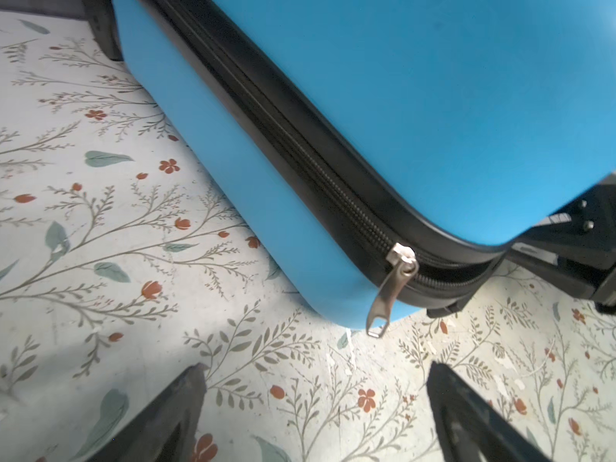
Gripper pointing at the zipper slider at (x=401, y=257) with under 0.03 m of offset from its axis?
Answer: No.
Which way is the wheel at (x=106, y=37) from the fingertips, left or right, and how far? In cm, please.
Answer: 20.8 cm to the left.
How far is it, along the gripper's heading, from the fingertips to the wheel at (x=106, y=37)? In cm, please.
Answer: 25.6 cm.
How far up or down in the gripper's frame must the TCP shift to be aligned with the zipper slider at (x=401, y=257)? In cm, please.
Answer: 3.1 cm up.
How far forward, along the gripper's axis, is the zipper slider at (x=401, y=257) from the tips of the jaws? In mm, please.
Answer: 29 mm.
